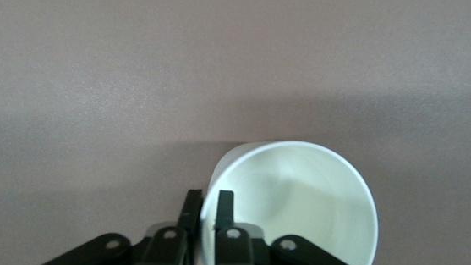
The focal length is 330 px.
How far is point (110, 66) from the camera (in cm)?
22.2
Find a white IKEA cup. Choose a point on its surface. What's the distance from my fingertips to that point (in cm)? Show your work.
Where the fingertips would meet: pixel (209, 221), depth ~ 16.4 cm
White IKEA cup: pixel (293, 187), depth ~ 20.6 cm
Ahead = object depth - fingertip depth = 20.6 - 16.4 = 4.2 cm
Right of the fingertips ~ 5.0 cm
Down from the fingertips ~ -0.6 cm
Total distance = sqrt(ahead**2 + right**2 + down**2) = sqrt(4.2**2 + 5.0**2 + (-0.6)**2) = 6.6 cm
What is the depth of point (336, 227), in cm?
17.2
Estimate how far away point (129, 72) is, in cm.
22.2
